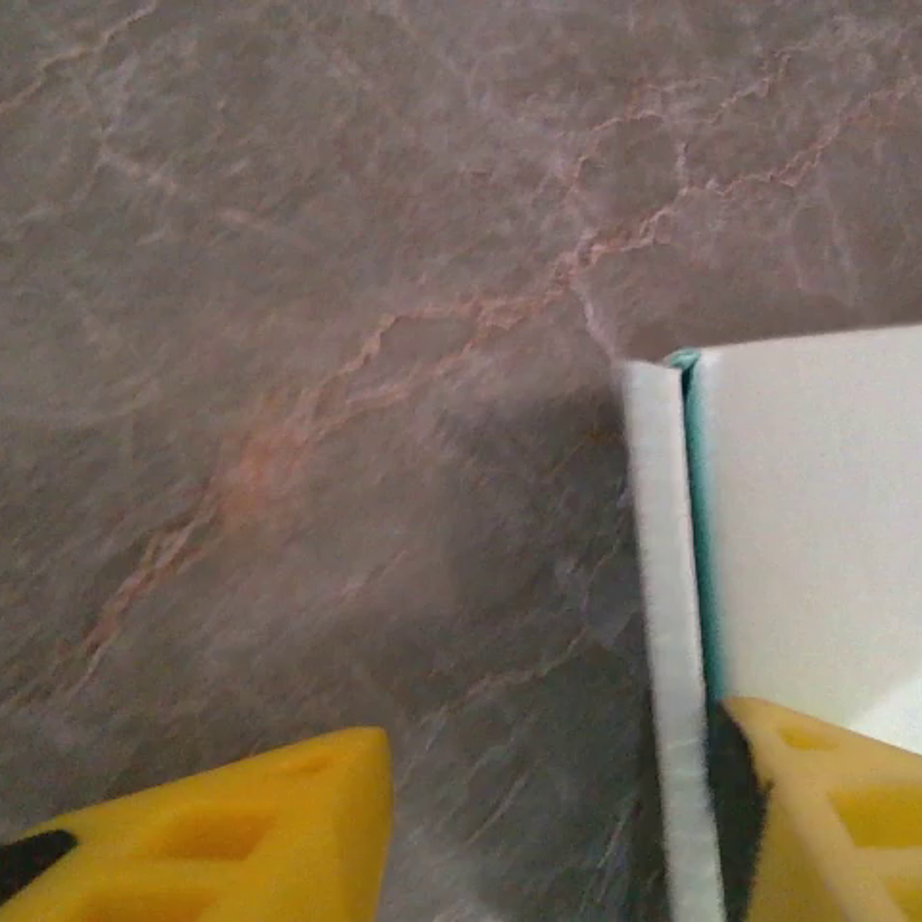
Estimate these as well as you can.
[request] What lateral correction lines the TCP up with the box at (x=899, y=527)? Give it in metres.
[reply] right by 0.051
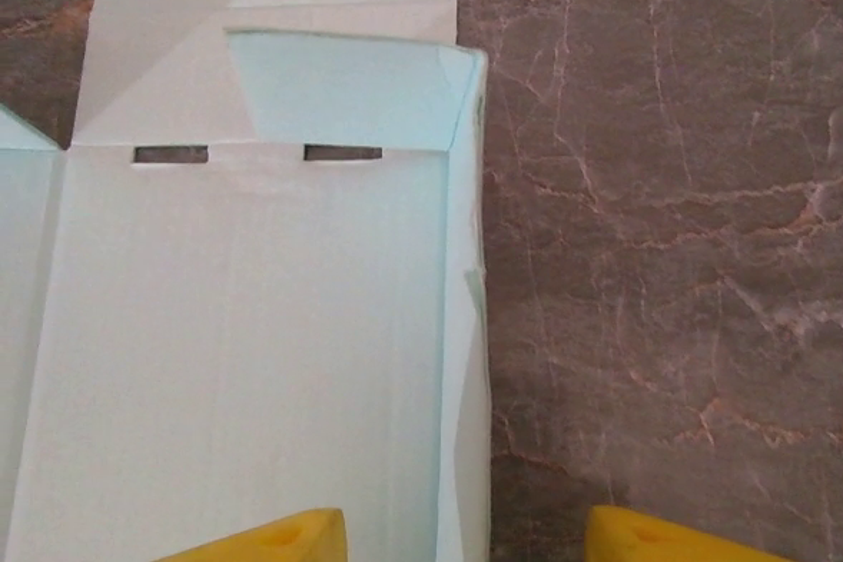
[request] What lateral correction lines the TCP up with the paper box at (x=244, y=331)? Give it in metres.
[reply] left by 0.052
